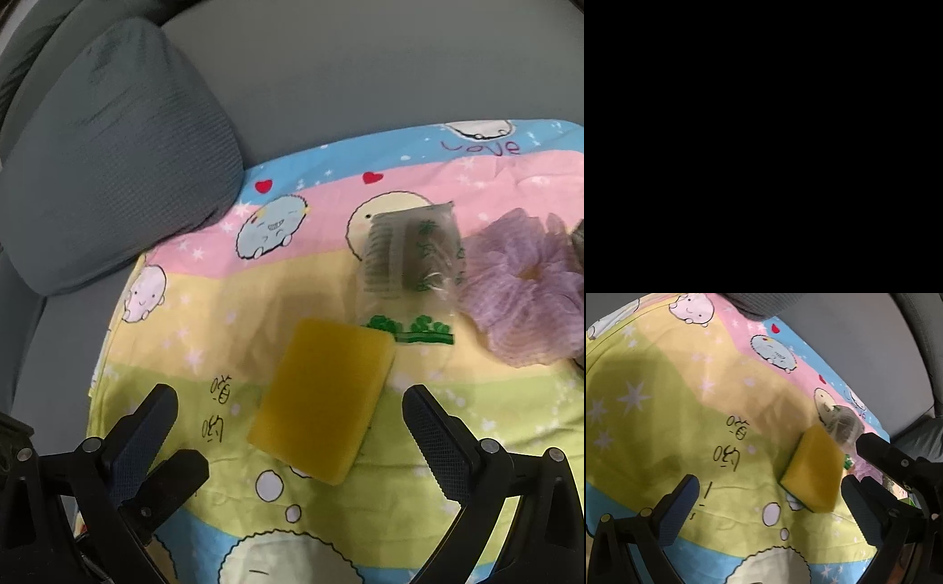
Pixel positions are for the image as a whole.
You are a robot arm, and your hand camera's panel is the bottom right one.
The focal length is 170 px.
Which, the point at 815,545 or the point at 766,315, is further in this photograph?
the point at 766,315

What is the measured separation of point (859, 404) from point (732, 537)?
1.604 ft

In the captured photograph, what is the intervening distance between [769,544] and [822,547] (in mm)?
81

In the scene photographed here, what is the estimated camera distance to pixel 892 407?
49.9cm

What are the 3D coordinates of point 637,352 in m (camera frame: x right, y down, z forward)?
(-0.106, -0.068, 0.099)

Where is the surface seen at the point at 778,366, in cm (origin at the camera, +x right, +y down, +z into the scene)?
(2.2, -11.8, 26.2)

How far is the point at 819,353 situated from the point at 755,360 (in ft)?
0.875

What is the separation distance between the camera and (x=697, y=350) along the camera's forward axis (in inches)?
6.18

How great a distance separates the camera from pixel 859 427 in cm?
23.1

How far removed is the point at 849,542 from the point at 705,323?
0.366 metres

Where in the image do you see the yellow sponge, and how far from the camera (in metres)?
[811, 468], 0.163 metres

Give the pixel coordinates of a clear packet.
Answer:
[843,424]

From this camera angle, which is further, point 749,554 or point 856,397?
point 856,397

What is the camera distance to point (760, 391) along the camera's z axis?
210mm

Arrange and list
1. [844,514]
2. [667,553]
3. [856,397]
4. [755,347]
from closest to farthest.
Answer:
[667,553] → [844,514] → [755,347] → [856,397]

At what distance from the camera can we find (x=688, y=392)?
14.5 centimetres

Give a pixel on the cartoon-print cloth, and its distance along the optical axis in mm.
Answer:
(641, 418), 101 mm

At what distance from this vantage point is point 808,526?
169 millimetres

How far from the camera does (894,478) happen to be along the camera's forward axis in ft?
0.263

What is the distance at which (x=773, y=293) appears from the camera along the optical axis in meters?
0.207
